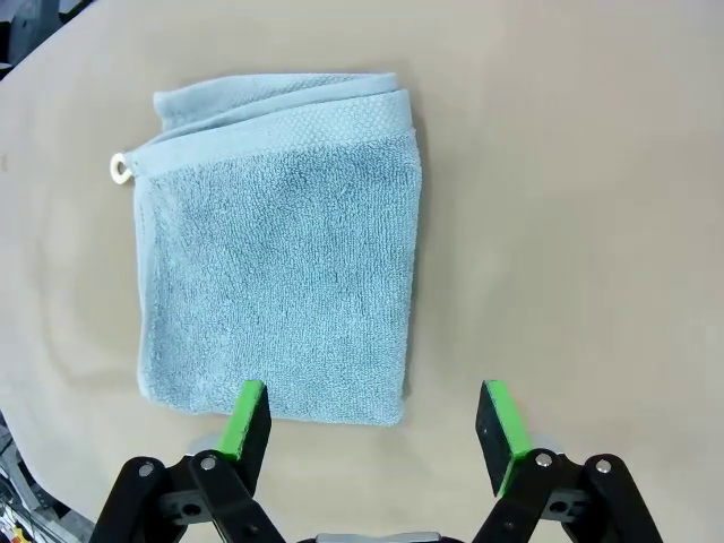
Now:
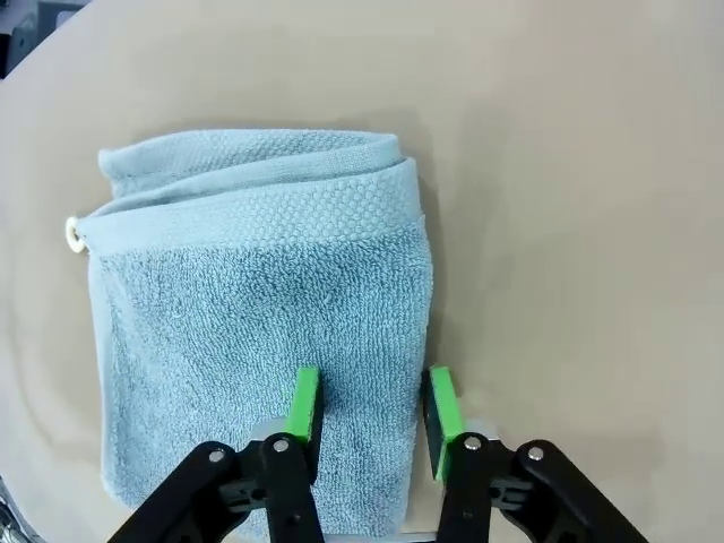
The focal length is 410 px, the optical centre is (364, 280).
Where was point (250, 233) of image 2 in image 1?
[289, 140]
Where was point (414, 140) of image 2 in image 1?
[408, 83]
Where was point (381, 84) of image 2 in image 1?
[384, 43]
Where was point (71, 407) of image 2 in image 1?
[98, 335]
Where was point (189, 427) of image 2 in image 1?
[222, 317]
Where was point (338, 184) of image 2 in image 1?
[355, 102]
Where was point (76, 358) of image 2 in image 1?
[109, 283]
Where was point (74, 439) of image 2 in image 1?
[97, 368]
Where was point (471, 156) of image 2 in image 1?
[449, 93]
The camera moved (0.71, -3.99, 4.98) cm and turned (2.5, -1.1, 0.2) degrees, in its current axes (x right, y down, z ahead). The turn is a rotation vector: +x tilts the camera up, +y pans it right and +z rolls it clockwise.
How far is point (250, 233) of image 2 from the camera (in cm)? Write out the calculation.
Same point in image 1: (289, 140)
Lens distortion: small
Without the rotation = (289, 140) rotated by (-2.5, 1.1, -0.2) degrees = (298, 160)
Parallax in y = 160 - 233 = -73 px
Pixels from centre = 160 - 280 = -120 px
Depth = (focal length · move down - pixels from centre · move ahead) / parallax = (410 · (-3.99) - (-120) · 4.98) / (-73) = (-1635.9 - (-597.6)) / (-73) = -1038.3 / (-73) = 14.2 cm
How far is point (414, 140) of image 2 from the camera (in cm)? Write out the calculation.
Same point in image 1: (408, 83)
Lens distortion: too large to triangulate
Depth ≈ 14.0 cm
